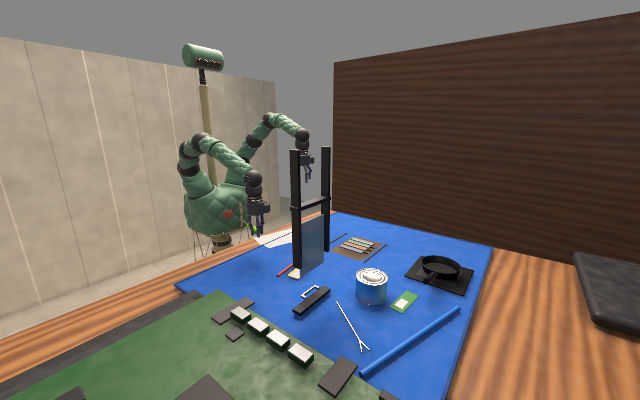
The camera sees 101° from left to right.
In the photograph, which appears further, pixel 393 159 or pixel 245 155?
pixel 393 159

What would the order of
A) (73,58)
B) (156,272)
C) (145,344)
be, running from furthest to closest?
(156,272) → (73,58) → (145,344)

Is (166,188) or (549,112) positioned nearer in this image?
(549,112)

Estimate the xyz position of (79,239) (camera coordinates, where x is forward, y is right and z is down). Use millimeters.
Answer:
(2215, -1991, 327)

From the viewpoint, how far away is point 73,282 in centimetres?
223.0

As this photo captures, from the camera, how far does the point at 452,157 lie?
2.007m

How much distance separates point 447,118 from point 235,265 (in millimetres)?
1772

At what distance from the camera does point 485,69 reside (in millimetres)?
1773

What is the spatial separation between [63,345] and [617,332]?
1.641 meters

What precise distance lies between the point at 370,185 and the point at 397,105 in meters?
0.721

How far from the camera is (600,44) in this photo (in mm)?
1446

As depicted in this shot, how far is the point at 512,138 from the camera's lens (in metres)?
1.764

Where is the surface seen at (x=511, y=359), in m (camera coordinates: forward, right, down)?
(0.721, 0.516, 0.430)

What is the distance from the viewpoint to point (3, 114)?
1791mm

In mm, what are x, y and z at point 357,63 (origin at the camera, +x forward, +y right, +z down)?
(2303, 323, -1175)

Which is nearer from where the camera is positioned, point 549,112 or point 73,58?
point 549,112

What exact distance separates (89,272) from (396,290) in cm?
263.6

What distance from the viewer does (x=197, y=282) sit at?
41.29 inches

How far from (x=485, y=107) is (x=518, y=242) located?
0.962 metres

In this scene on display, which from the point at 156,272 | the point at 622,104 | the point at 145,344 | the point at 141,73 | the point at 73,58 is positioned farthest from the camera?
the point at 156,272

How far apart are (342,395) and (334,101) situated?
2365 millimetres

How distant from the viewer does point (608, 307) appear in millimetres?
851

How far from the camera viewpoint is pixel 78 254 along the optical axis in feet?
7.304
